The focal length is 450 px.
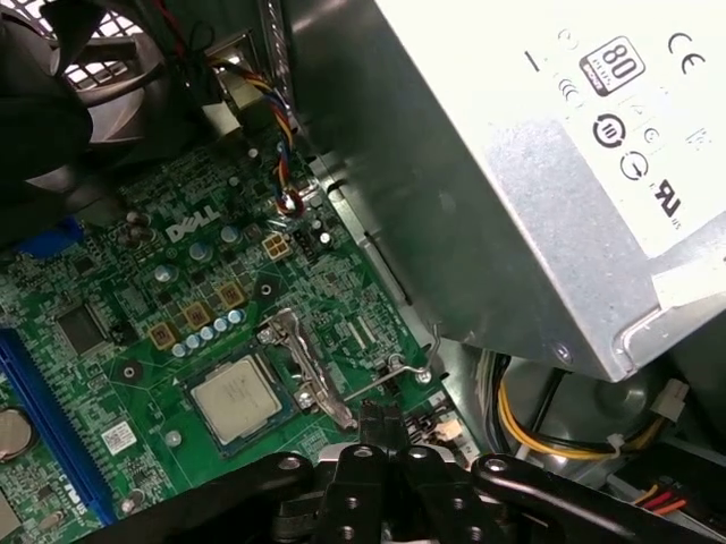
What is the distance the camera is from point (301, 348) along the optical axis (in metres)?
0.218

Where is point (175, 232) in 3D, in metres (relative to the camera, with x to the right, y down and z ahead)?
(-0.090, -0.023, 0.218)

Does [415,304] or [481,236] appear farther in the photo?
[415,304]

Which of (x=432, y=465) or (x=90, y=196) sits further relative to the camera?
(x=90, y=196)

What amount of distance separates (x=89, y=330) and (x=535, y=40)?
8.50 inches

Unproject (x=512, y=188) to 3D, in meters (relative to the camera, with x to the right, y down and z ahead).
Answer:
(0.028, -0.017, 0.084)

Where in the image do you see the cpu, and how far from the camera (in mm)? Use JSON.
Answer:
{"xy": [236, 399], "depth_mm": 210}

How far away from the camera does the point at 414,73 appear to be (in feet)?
0.284

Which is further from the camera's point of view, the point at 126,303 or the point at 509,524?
the point at 126,303

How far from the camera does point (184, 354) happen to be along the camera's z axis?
0.208 metres

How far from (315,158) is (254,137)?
0.033 meters

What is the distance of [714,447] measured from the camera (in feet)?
0.762

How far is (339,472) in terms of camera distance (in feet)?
0.321

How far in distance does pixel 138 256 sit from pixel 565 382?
22.8 cm

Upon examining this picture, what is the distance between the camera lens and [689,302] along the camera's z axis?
8.5cm

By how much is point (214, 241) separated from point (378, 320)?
0.089 m

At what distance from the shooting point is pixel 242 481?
0.095 m

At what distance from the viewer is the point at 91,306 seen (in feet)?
0.698
